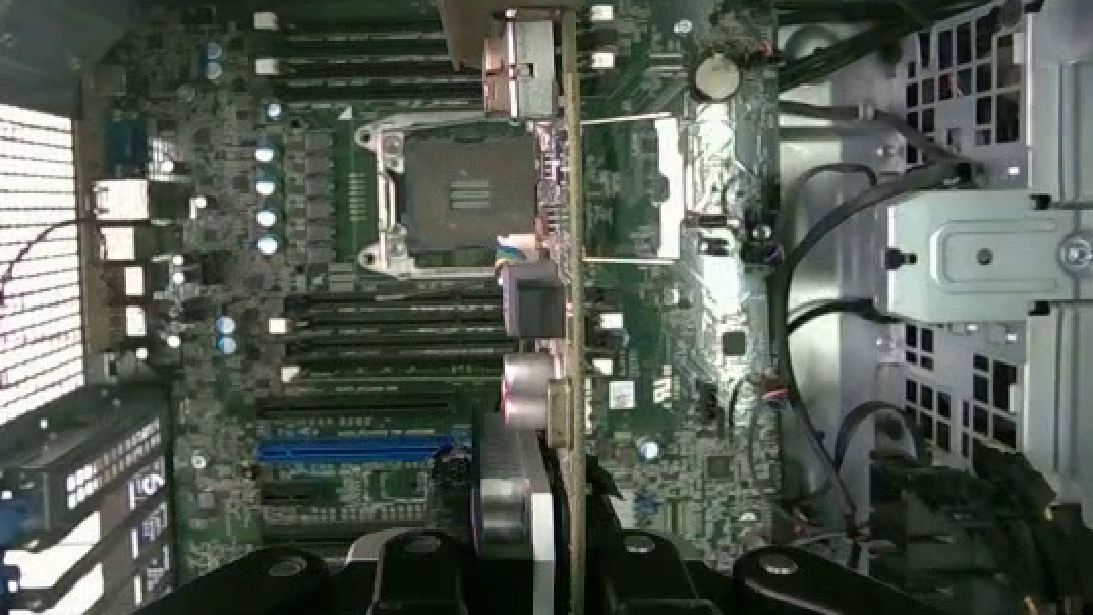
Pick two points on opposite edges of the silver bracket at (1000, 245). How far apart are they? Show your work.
Physical size ≈ 4.7 cm
Edge pixels: (1000, 192), (1000, 320)
Apparent size = 320 - 192 = 128 px
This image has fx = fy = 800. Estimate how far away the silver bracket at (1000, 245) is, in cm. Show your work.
Depth = focal length · physical size / apparent size = 800 · 4.7 / 128 = 29.4 cm
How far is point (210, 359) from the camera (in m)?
0.370
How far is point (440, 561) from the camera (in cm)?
10.1
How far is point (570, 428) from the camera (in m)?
0.122
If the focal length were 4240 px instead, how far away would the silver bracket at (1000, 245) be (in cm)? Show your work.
Depth = focal length · physical size / apparent size = 4240 · 4.7 / 128 = 155.7 cm
